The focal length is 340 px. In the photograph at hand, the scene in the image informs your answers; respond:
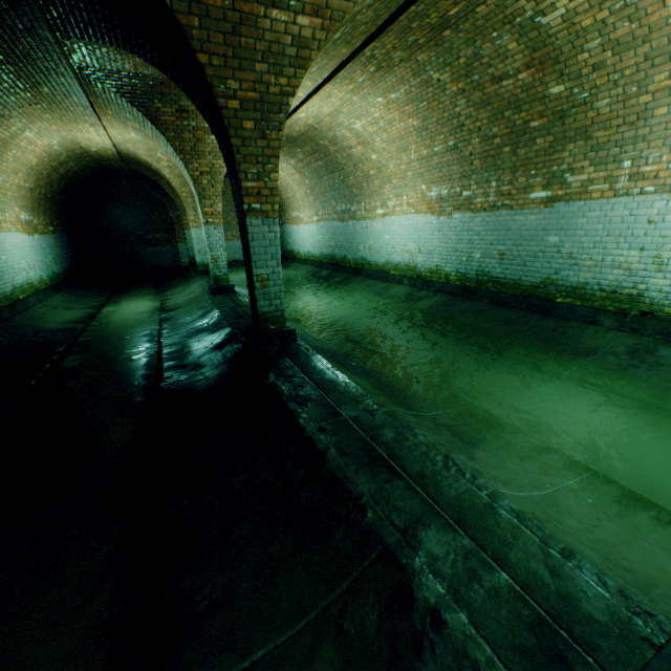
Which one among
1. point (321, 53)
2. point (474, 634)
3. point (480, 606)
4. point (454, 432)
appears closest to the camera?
point (474, 634)

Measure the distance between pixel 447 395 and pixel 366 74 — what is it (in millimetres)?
5893

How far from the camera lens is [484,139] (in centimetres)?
635

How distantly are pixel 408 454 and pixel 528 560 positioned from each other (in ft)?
3.16

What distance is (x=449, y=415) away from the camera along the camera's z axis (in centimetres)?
359

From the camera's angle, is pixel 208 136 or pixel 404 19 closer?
pixel 404 19

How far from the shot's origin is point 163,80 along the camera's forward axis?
6.16 m

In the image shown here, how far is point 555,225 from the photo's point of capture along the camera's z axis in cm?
571

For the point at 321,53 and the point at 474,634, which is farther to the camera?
the point at 321,53

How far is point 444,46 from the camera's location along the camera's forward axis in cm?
529

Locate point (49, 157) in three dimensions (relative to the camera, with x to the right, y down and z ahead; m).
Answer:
(-8.46, -5.26, 9.94)

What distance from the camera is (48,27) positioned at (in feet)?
14.4

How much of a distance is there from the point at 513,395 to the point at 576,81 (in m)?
4.50

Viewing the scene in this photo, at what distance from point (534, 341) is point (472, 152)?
3.97 meters

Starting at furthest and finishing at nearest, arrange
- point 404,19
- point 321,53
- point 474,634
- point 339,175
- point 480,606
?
1. point 339,175
2. point 321,53
3. point 404,19
4. point 480,606
5. point 474,634

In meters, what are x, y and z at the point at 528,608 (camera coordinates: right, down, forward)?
(0.86, 1.22, 1.50)

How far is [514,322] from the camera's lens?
620 centimetres

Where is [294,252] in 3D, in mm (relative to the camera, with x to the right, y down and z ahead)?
(-2183, -4394, 17688)

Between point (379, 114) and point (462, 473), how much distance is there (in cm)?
811

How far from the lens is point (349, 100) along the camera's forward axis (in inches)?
296

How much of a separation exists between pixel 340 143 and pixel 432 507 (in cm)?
1019

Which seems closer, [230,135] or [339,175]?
[230,135]

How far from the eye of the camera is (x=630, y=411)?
3809 mm
